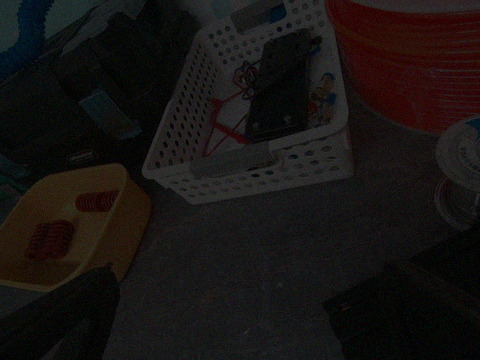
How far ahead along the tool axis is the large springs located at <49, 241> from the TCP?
Roughly 248 millimetres.
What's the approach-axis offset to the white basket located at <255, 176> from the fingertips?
188 millimetres forward.
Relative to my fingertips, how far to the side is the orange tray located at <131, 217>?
It's 132 millimetres left.
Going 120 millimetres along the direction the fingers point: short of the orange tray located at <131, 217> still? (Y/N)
Y
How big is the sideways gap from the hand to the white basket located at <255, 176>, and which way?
Just about 13 millimetres right.
